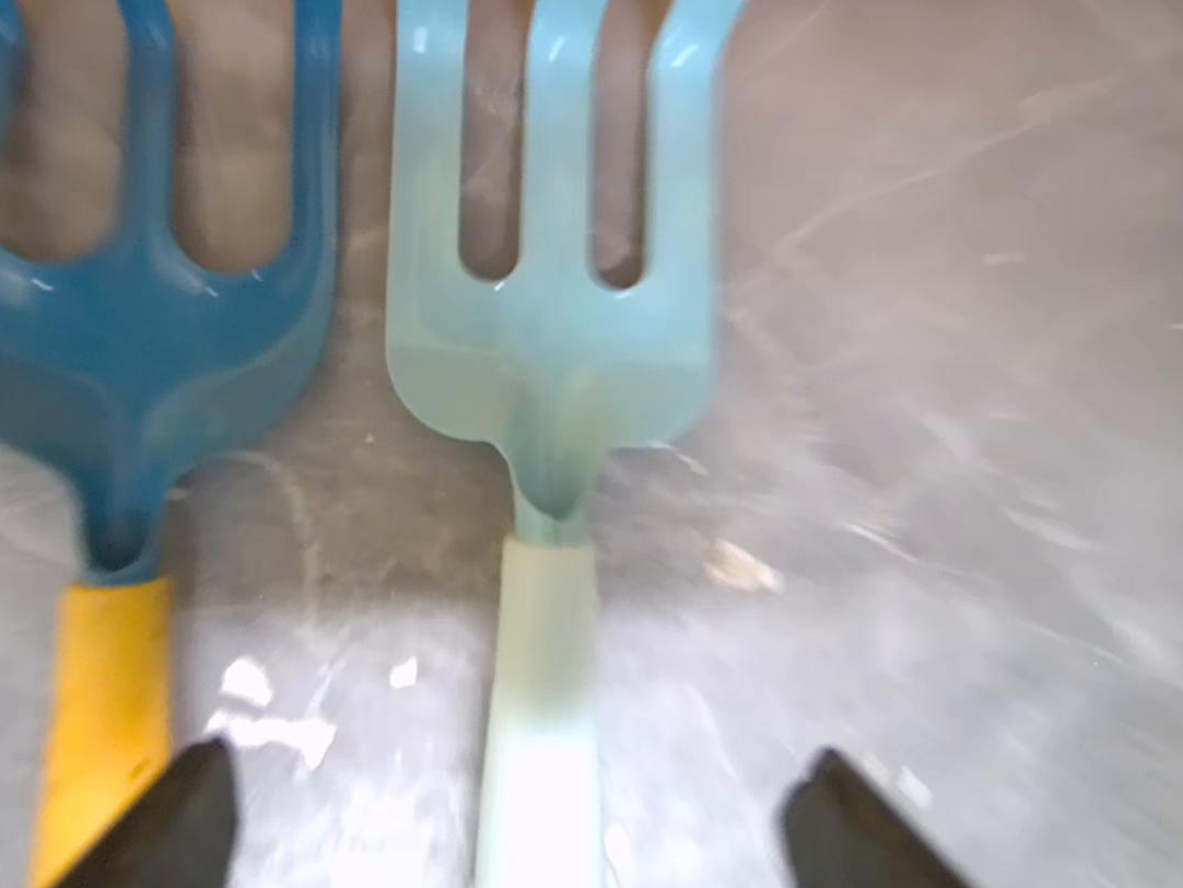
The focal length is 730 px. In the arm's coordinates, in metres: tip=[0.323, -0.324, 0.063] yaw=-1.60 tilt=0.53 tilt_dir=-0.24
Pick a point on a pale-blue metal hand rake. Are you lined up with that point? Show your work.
Pale-blue metal hand rake: at (545, 363)
Spot straight below the gripper: (463, 652)
Gap right in the picture ≈ 0.016 m
Gap up in the picture ≈ 0.055 m
Picture right, in the arm's axes = (cos(yaw), sin(yaw)) = (cos(-1.60), sin(-1.60)) = (-0.029, -1.000)
Picture up, in the arm's axes = (-sin(yaw), cos(yaw)) = (1.000, -0.029)
Move = gap right × picture right + gap up × picture up = 0.016 × (-0.029, -1.000) + 0.055 × (1.000, -0.029) = (0.055, -0.018) m
New position = tip + move = (0.323, -0.324) + (0.055, -0.018) = (0.378, -0.342) m
Distance to move = √(0.055² + (-0.018)²) = 0.058 m
Lined up (within 0.02 m)? 0.058 ≥ 0.02, so no
